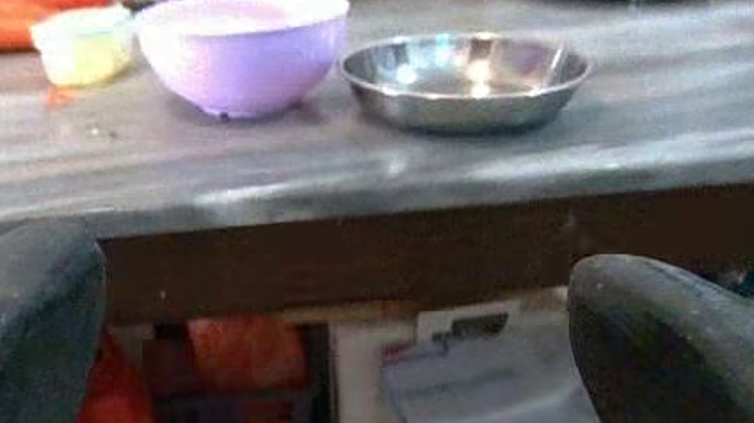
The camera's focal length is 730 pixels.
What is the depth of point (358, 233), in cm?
38.6
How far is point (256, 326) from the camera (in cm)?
103.3
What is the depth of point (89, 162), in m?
0.427
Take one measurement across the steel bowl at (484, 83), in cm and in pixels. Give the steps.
Real size ≈ 13.0 cm
Endpoints: (351, 83), (578, 83)
Size in pixels = 578 - 351 = 227 px
